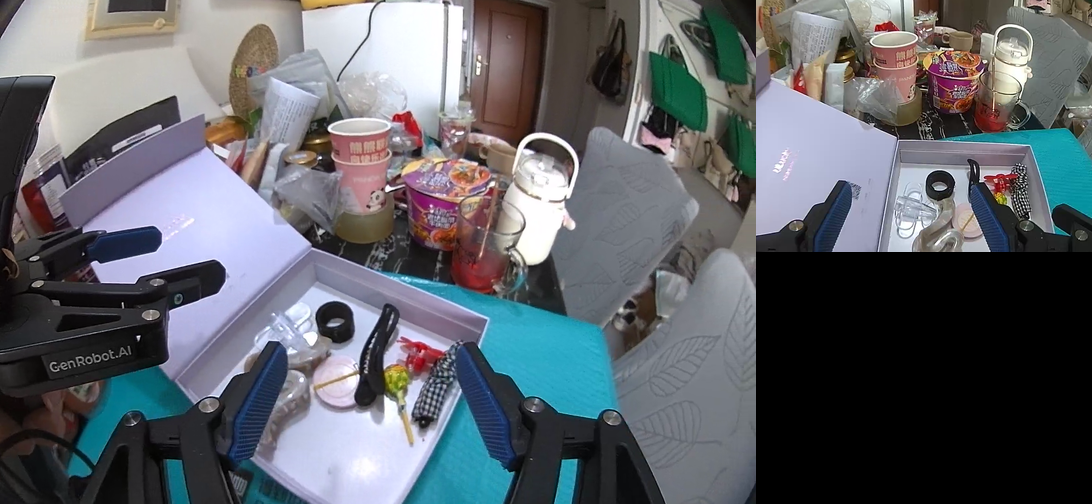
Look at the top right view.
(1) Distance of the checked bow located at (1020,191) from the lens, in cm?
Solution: 27.2 centimeters
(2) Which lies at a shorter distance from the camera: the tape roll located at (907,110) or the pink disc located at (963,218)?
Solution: The pink disc
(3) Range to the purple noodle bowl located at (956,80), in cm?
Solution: 39.1 centimeters
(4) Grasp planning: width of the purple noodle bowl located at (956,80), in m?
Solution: 0.109 meters
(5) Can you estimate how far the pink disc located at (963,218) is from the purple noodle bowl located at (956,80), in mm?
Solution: 257 millimeters
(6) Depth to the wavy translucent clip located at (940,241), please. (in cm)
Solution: 22.2 centimeters
